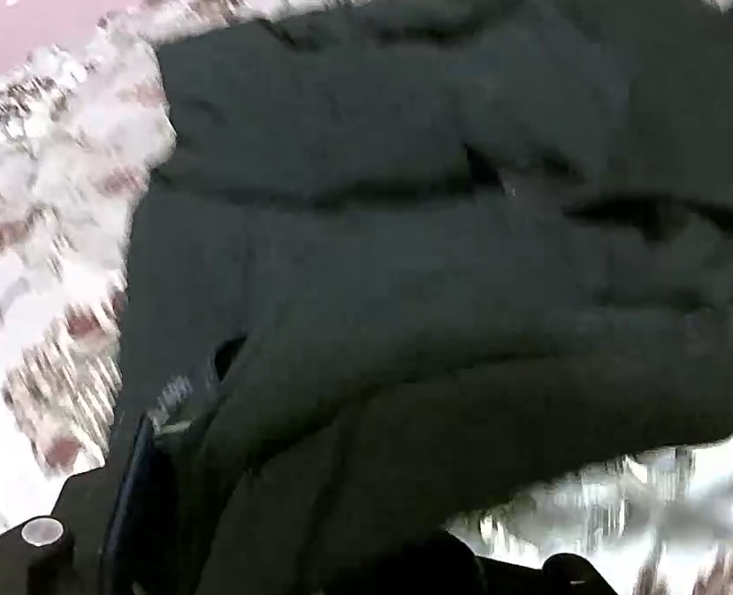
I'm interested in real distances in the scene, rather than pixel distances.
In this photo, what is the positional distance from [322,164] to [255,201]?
0.048 metres

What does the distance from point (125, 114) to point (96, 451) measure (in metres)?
0.381

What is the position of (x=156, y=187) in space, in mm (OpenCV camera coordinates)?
(-141, -76, 348)

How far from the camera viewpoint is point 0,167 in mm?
702

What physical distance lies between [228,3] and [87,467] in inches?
30.84

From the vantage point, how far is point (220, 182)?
0.329 metres

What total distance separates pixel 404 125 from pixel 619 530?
23.9 centimetres

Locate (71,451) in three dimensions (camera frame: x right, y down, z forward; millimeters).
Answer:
(-148, 81, 242)

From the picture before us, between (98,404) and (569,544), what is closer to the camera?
(569,544)

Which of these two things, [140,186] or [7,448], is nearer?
[7,448]

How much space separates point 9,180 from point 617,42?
77.7 centimetres

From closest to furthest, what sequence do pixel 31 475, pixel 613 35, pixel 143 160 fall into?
pixel 31 475, pixel 613 35, pixel 143 160

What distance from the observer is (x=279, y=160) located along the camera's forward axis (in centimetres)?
32.7

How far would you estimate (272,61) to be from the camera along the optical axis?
426 mm

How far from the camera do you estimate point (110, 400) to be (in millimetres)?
255

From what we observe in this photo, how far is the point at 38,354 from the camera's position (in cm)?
28.2

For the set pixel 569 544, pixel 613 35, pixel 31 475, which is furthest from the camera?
pixel 613 35

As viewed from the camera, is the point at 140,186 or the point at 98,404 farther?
the point at 140,186

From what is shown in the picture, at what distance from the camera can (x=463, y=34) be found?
44.8 centimetres

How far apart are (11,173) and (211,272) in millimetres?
600

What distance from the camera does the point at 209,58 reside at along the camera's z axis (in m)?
0.448

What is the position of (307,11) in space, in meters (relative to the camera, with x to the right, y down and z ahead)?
(-0.046, -0.287, 0.495)

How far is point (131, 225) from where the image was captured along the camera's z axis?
0.331 metres
